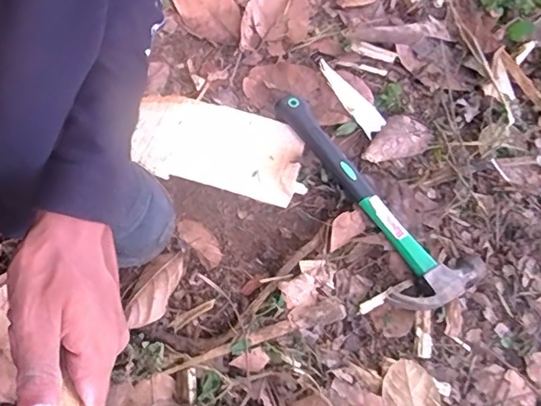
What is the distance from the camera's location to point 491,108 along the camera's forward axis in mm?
572

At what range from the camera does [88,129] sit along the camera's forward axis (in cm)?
29.2

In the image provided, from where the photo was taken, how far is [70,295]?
0.265 metres

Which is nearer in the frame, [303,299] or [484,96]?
[303,299]

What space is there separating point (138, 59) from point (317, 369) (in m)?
0.303

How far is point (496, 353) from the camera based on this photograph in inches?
18.77

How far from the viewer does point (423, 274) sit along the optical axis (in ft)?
1.595

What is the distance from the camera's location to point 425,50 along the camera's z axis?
1.994 ft

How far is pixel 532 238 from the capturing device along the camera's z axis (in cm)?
52.2

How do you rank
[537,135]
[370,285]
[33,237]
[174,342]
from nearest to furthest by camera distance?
1. [33,237]
2. [174,342]
3. [370,285]
4. [537,135]

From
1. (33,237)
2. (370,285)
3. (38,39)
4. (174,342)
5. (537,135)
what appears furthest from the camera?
(537,135)

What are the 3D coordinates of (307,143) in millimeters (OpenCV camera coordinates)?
(39, -63, 544)

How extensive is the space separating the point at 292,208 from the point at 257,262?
0.070 m

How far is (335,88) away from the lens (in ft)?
1.919

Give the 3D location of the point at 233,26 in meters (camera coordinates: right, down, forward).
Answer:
(-0.046, -0.217, 0.624)

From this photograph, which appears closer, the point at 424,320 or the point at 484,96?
the point at 424,320

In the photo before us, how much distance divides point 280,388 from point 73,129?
283 mm

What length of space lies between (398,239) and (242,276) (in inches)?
6.10

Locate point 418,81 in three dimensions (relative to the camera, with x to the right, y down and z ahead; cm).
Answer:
(17.2, -14.2, 60.6)

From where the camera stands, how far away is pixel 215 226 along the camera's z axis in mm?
515

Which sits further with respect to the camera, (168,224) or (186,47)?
(186,47)

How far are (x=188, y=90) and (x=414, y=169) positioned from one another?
26.5 centimetres

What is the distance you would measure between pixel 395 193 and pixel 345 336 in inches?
6.24
